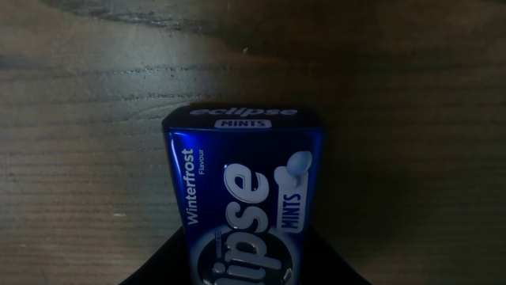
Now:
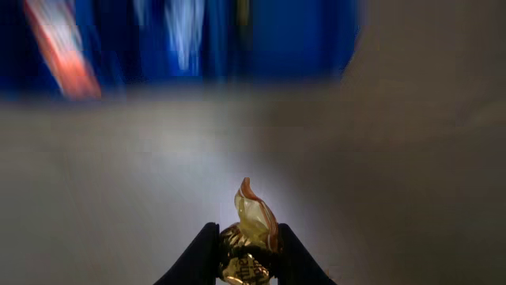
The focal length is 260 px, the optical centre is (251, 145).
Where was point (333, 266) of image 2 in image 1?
out of view
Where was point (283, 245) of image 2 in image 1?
on the gripper
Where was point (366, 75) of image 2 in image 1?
out of view
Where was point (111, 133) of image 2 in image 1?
out of view
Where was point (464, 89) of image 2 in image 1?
out of view
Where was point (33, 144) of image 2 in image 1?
out of view
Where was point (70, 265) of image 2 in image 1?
out of view
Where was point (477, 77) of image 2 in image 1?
out of view
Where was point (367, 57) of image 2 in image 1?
out of view
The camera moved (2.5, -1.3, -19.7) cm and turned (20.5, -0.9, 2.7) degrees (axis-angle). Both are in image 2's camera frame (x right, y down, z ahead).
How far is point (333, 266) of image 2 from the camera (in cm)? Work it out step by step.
Same point in image 1: out of view, so can't triangulate
Depth ≈ 27.6 cm
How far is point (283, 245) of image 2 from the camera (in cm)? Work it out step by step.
Same point in image 1: it moves with the camera, so can't triangulate
Depth ≈ 7.7 cm
